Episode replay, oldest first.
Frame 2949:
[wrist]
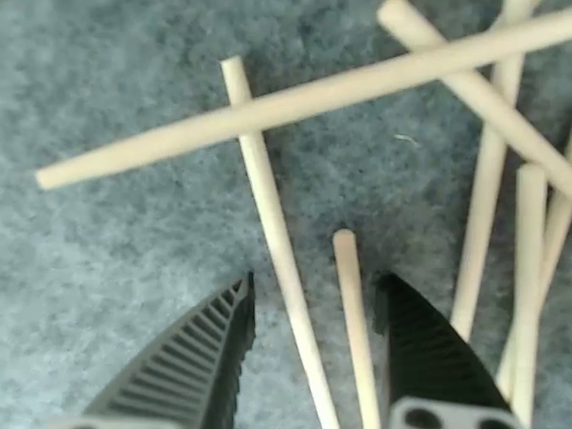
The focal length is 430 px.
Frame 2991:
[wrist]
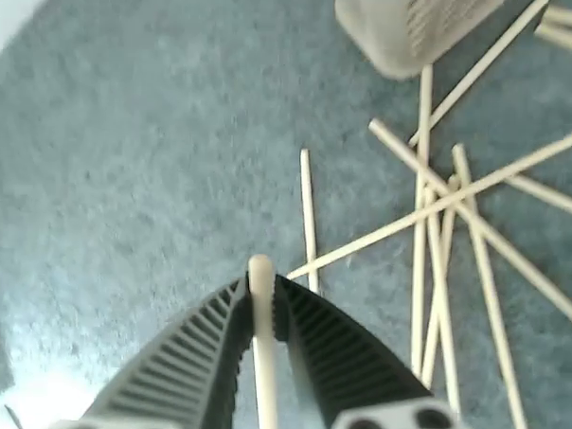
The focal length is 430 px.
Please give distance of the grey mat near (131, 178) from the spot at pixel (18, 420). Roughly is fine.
approx. 23 centimeters
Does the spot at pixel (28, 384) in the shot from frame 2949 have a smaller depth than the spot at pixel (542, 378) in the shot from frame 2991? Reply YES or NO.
YES
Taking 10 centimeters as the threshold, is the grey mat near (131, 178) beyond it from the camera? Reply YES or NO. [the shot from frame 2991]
YES
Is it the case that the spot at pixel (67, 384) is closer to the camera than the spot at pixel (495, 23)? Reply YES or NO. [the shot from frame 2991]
NO
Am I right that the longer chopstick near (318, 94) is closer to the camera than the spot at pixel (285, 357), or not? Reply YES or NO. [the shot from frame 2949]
YES
